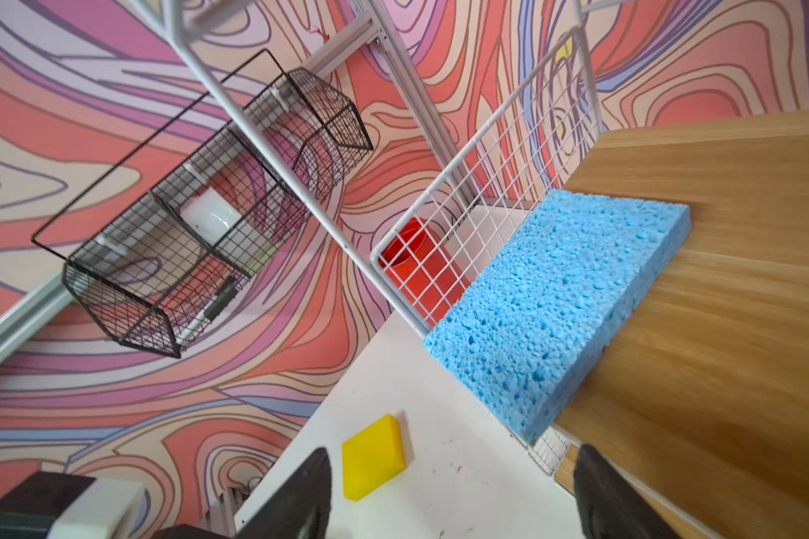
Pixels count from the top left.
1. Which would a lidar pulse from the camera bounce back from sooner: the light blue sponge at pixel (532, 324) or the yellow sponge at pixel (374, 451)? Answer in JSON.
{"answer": "the light blue sponge"}
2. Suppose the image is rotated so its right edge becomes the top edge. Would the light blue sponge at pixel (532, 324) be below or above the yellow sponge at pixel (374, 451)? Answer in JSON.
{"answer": "above"}
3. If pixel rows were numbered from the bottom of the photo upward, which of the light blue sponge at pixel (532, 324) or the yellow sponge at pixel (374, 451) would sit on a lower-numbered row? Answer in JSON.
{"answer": "the yellow sponge"}
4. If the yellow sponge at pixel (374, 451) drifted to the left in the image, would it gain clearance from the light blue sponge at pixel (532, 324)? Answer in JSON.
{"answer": "yes"}
